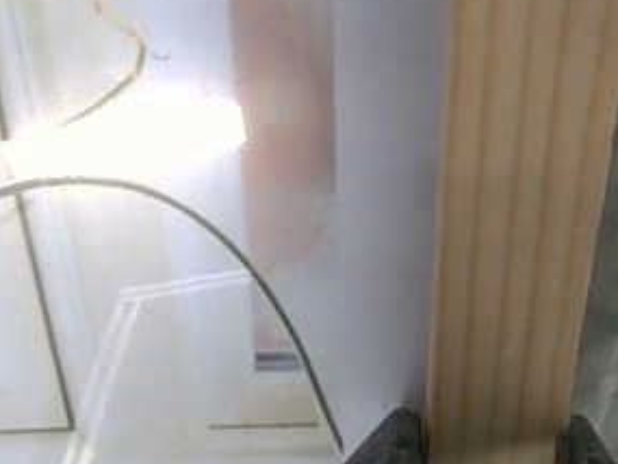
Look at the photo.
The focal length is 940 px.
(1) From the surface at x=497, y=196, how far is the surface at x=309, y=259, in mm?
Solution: 29 millimeters
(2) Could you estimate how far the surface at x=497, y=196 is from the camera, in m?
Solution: 0.124 meters
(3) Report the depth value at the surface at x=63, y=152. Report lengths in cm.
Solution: 13.0 centimeters
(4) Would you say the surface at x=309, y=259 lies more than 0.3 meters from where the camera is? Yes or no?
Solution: No
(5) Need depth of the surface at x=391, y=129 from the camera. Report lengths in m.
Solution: 0.126 meters
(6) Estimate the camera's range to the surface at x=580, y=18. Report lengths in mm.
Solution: 110 millimeters
